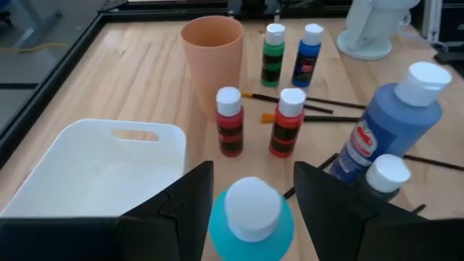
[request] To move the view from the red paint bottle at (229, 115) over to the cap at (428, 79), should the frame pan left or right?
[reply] Right
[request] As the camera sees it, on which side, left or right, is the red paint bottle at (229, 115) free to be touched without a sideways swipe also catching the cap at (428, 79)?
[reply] Left
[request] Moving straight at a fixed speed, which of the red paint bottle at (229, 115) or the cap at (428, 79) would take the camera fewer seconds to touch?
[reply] The cap
